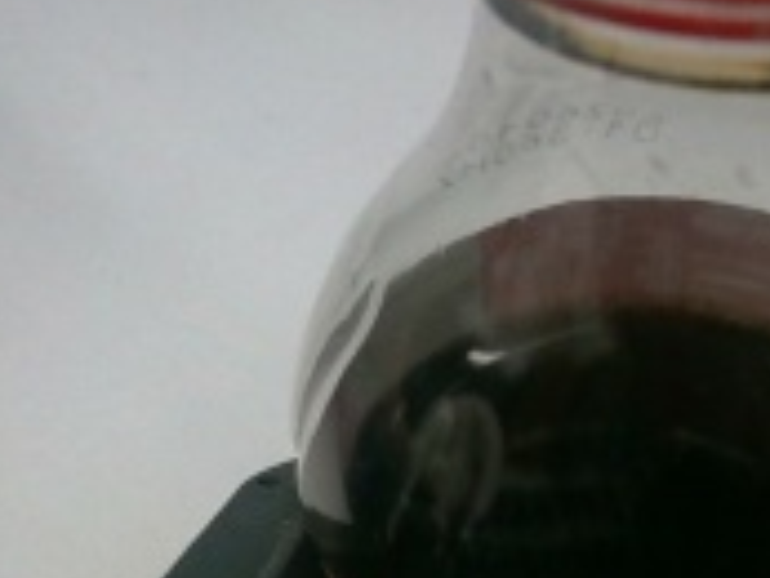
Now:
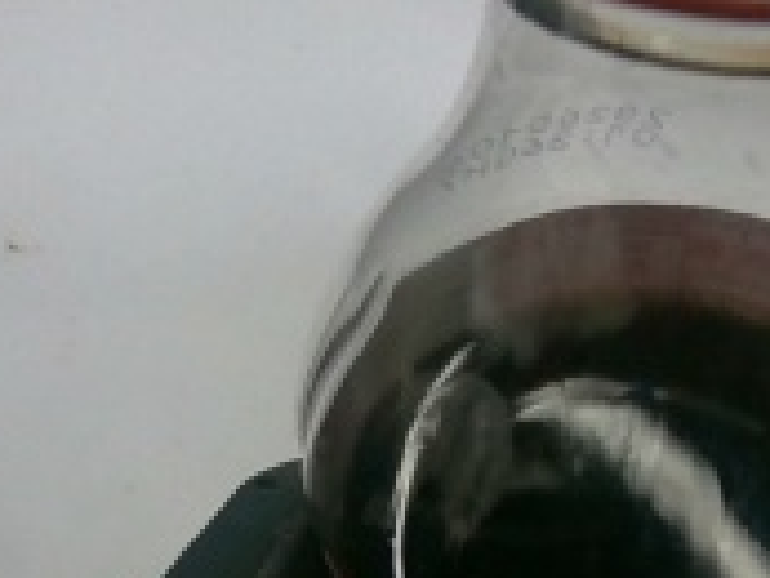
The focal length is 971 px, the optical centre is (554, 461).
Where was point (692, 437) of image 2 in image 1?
moved
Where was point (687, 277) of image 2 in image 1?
moved
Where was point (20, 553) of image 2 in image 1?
out of view
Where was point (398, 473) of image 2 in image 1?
moved
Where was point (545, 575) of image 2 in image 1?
moved
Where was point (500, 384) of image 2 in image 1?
moved
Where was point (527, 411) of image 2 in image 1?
moved
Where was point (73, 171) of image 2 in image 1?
out of view
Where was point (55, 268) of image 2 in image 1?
out of view
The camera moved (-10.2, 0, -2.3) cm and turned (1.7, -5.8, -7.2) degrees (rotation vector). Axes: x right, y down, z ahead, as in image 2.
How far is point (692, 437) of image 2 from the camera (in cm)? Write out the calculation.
In image 1: it moved, so can't triangulate
Depth by eye: about 6.8 cm
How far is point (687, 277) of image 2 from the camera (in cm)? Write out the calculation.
In image 1: it moved, so can't triangulate
Depth by eye: about 6.7 cm
